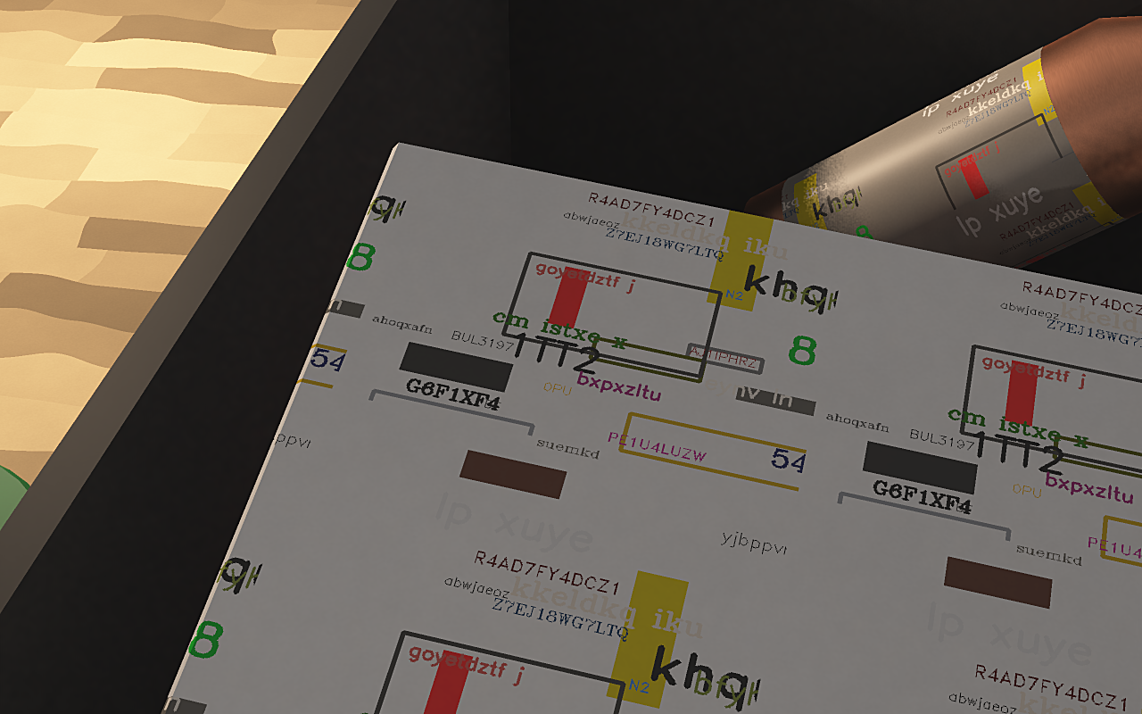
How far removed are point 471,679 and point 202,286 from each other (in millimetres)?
183

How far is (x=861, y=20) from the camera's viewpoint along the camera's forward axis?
0.642 meters

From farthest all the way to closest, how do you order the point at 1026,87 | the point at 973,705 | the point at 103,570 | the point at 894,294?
1. the point at 1026,87
2. the point at 103,570
3. the point at 894,294
4. the point at 973,705

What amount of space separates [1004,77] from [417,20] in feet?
0.590

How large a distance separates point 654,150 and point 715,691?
0.444m

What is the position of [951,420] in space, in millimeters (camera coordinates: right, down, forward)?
(57, 10, 290)

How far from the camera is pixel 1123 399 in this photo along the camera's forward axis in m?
0.293

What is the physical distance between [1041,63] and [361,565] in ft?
1.229

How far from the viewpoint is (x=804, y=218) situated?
614 millimetres

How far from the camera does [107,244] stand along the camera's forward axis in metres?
0.743

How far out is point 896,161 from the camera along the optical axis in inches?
23.60

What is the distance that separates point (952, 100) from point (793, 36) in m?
0.072

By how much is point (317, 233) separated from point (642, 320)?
0.206 m

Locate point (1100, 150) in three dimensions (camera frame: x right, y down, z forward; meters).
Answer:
(0.155, -0.061, 0.568)

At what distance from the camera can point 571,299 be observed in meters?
0.301

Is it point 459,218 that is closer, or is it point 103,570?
point 459,218

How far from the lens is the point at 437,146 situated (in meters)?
0.596

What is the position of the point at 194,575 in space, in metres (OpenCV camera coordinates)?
(-0.084, 0.049, 0.433)

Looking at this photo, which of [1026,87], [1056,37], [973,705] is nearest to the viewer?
[973,705]

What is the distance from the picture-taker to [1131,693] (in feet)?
0.862

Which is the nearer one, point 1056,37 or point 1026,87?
point 1026,87

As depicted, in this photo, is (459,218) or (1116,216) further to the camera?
(1116,216)

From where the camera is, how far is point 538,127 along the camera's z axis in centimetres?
69.2
